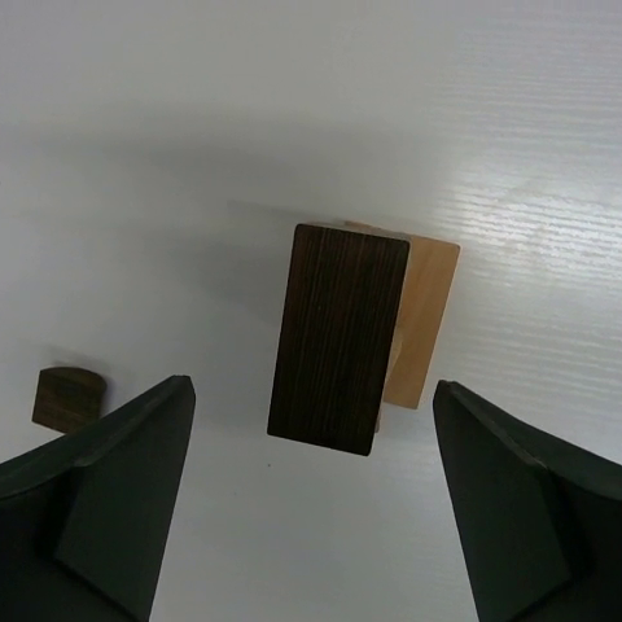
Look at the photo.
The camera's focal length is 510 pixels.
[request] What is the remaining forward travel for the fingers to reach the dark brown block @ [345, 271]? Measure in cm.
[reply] 1.4 cm
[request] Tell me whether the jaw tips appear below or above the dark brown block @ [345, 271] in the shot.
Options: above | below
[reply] below
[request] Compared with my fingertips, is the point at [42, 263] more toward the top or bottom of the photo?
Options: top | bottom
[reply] top
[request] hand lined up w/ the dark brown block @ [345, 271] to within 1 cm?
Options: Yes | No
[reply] No
